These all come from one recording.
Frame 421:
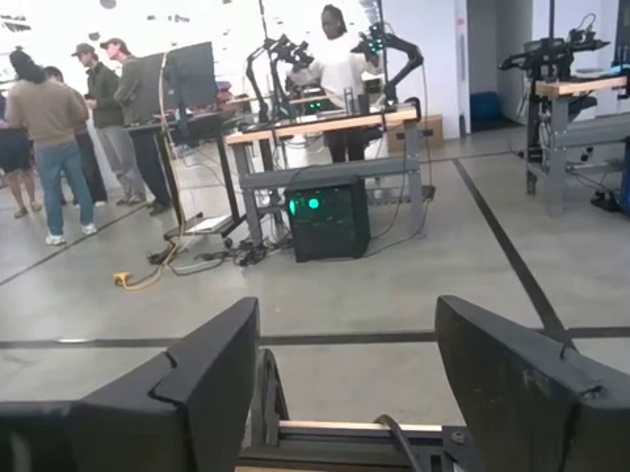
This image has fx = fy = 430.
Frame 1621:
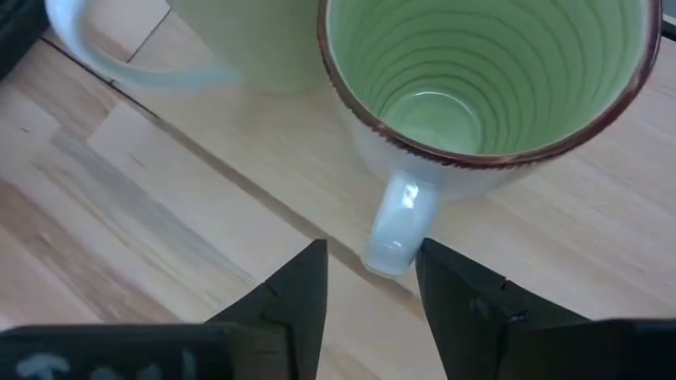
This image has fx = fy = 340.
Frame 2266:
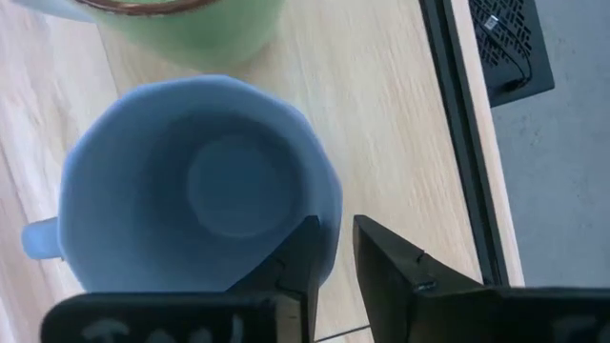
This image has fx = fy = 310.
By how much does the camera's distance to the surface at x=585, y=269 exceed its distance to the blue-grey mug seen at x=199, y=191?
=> 0.99 meters.
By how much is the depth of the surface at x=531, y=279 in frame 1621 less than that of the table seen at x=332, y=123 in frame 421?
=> 2.32 meters.
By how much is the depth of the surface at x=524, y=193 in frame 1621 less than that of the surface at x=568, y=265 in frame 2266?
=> 0.98 meters.
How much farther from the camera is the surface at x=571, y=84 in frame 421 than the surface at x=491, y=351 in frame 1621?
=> 2.36 meters.
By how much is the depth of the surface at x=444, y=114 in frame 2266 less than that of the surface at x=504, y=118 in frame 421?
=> 5.53 meters.
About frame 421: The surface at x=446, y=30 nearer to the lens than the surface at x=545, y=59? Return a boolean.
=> False
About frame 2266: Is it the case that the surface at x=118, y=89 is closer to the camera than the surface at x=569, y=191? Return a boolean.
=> True
